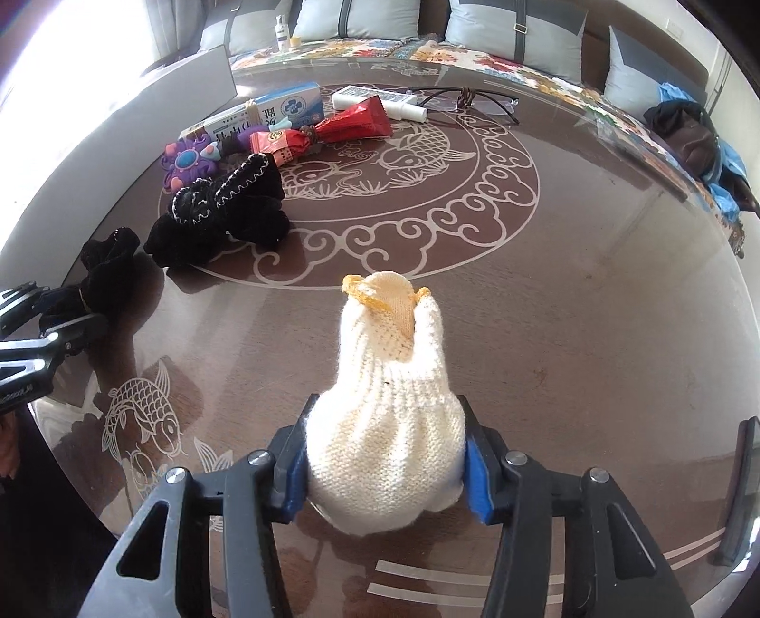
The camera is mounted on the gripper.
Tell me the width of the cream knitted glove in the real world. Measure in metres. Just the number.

0.051

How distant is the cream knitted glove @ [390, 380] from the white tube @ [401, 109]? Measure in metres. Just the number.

0.261

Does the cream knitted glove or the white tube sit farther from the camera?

white tube

